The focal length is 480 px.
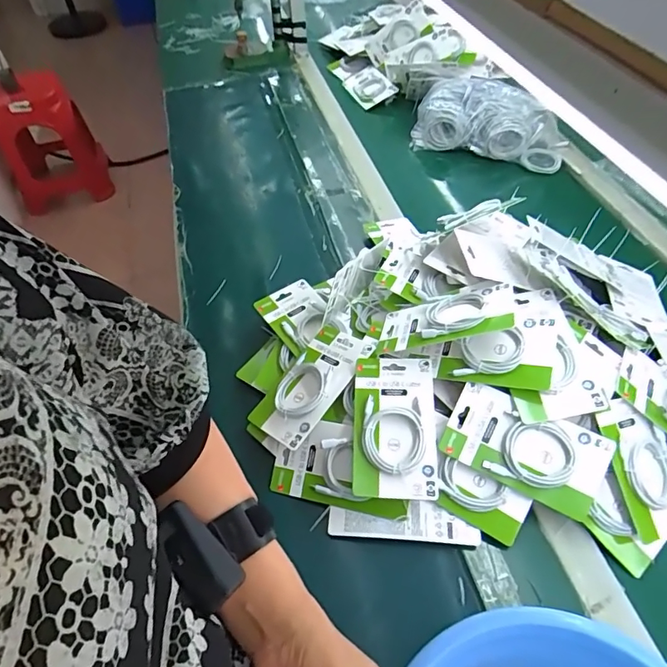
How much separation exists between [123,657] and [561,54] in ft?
1.793

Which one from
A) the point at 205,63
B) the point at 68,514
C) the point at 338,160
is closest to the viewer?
the point at 68,514

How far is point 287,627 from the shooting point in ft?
1.078

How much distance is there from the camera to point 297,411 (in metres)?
0.648

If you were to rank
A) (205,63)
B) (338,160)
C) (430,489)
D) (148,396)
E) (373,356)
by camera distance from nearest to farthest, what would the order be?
(148,396)
(430,489)
(373,356)
(338,160)
(205,63)

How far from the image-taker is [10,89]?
202.9 cm

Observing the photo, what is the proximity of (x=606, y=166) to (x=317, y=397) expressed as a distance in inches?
33.85

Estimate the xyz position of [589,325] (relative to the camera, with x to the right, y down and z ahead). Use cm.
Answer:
(36.1, -1.1, 68.1)

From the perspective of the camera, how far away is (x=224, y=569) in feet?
1.011

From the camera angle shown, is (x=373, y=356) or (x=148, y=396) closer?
(x=148, y=396)

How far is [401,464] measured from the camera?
581 mm

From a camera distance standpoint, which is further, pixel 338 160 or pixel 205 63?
pixel 205 63

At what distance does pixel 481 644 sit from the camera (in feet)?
1.433

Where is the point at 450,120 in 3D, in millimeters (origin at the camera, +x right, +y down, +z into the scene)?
(285, -520, 1175)

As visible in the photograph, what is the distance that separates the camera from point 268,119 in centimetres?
130.7

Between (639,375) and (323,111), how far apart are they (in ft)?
3.357

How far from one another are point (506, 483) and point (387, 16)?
1.436 meters

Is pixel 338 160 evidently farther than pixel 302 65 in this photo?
No

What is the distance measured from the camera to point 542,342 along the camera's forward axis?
624 millimetres

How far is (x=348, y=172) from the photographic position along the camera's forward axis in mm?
1098

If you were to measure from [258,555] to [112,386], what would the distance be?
15.6cm

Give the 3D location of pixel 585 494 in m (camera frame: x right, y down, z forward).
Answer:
(0.295, 0.188, 0.564)

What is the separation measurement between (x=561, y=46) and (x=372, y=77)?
107.2 centimetres
